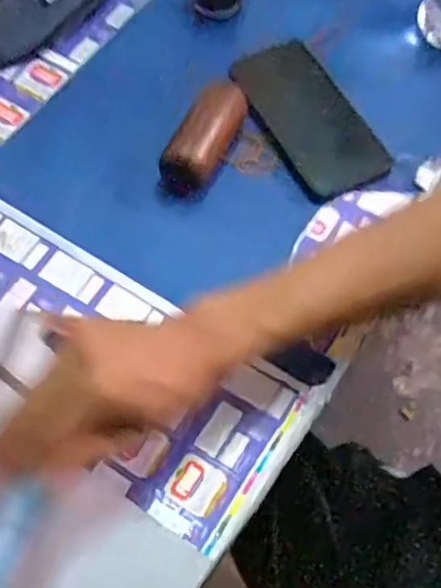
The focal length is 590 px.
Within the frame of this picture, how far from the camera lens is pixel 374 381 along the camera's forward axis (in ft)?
4.251

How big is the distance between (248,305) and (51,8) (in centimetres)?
41.2

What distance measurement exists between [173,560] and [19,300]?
0.234 metres

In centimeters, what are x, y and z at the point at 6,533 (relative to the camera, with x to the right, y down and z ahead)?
(-11.5, 12.9, 29.5)

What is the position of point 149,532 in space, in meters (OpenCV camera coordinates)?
(-0.048, 0.163, 0.383)

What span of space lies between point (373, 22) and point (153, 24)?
21.5cm

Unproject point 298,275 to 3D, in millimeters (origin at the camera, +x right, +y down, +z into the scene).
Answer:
(47, -10, 386)

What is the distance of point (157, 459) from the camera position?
40.3cm

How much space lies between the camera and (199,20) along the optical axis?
2.048ft

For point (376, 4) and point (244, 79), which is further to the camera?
point (376, 4)

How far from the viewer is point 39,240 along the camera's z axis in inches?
19.40

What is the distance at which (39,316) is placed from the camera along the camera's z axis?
1.410 feet

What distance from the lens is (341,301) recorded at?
37.6 centimetres

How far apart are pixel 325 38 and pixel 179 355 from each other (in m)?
0.423

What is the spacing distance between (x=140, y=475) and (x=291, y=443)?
0.110 m

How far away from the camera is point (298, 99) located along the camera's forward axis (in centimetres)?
56.3

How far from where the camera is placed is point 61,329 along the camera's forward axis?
42.1cm

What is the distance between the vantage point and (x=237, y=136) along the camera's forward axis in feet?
1.795

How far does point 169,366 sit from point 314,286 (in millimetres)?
106
